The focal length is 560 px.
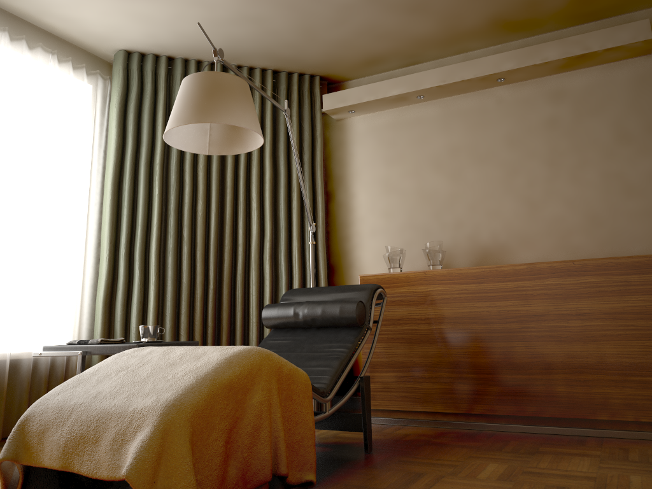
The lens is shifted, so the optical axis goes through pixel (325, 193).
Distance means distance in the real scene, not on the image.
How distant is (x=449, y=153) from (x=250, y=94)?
1.85 m

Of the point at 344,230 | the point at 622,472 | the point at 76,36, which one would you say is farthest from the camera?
the point at 344,230

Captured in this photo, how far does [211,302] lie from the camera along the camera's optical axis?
3.73 m

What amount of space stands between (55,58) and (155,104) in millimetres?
691

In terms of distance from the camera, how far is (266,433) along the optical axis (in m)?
1.86

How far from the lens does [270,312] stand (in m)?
2.99

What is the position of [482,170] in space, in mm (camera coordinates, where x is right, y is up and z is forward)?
(1068, 156, 3826)

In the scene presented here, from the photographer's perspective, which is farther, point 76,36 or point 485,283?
point 76,36

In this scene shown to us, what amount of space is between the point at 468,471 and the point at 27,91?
10.3 ft

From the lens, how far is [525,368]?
3054 millimetres

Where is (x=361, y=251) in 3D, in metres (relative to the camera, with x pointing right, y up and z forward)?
(0.26, -0.42, 4.13)

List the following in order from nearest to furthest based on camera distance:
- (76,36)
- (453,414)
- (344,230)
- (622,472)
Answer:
(622,472) < (453,414) < (76,36) < (344,230)

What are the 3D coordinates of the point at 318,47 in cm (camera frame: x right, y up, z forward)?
(-5, 102, 392)

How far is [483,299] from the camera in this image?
3229 mm

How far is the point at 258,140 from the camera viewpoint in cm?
267

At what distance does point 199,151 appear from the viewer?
275 centimetres

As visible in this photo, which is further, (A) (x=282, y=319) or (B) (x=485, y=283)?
(B) (x=485, y=283)

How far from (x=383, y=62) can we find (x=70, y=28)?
2142 millimetres

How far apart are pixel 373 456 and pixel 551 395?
42.3 inches

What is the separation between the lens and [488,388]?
312 cm

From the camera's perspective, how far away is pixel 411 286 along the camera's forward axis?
3444 millimetres

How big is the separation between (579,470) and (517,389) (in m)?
0.85

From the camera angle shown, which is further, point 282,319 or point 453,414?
point 453,414
